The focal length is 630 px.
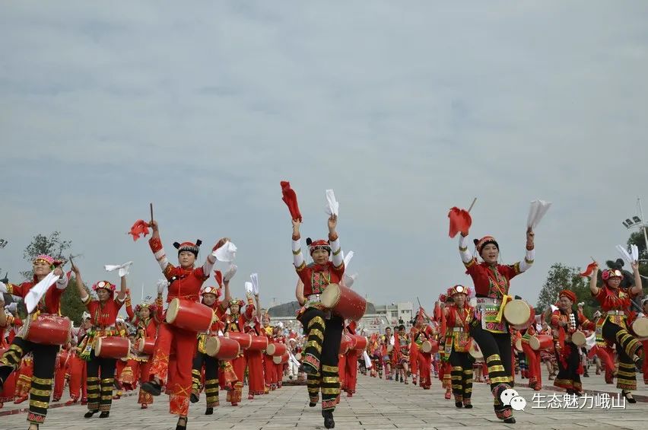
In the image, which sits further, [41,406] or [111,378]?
[111,378]

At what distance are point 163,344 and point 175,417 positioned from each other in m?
3.35

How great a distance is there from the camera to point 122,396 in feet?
59.7

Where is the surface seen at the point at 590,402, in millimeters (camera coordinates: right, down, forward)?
(4094, 2885, 9609)

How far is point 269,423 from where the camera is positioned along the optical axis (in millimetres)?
7941

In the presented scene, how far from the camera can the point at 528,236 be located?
315 inches

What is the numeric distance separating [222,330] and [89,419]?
315 centimetres

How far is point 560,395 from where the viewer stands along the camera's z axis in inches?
492

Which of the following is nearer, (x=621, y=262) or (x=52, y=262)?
(x=52, y=262)

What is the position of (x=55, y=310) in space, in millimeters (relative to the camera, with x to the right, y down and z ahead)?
(-3421, 1219, 7961)

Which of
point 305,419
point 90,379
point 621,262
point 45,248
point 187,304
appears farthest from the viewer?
point 45,248

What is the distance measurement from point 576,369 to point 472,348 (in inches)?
88.6

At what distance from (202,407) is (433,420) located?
5629 millimetres

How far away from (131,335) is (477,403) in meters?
9.59

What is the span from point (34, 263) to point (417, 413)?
5.66m

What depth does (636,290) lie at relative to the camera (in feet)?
34.8

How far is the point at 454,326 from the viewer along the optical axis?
1176cm

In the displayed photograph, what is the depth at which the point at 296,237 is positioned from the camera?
313 inches

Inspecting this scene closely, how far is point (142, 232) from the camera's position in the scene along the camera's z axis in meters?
7.73

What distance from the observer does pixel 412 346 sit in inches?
865

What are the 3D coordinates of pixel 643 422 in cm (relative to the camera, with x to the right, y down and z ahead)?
(329, 214, 645)

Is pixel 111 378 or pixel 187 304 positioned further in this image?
pixel 111 378

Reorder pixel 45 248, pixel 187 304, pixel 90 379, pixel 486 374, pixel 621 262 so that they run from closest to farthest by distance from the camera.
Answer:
pixel 187 304
pixel 90 379
pixel 621 262
pixel 486 374
pixel 45 248
